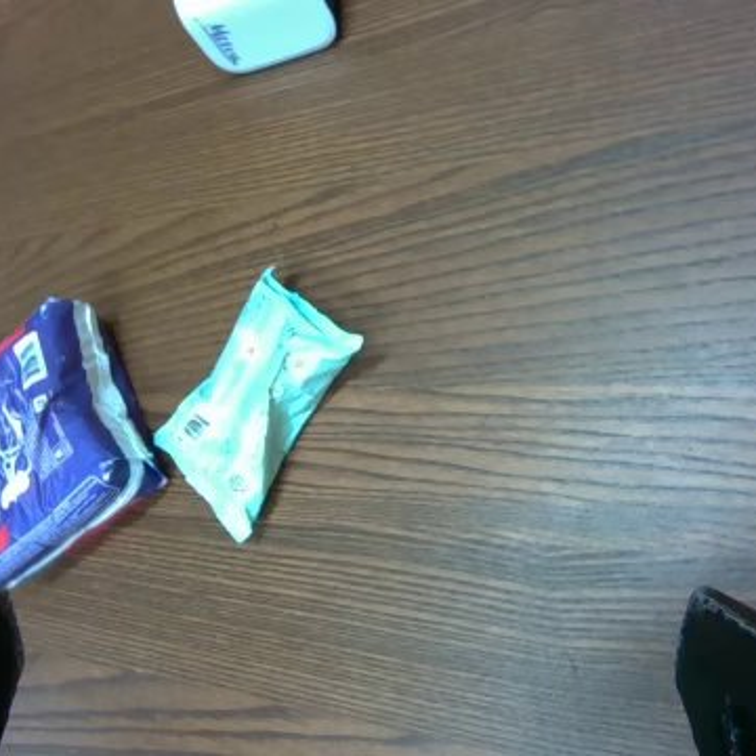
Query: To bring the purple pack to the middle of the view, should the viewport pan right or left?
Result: left
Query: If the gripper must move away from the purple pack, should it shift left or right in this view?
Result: right
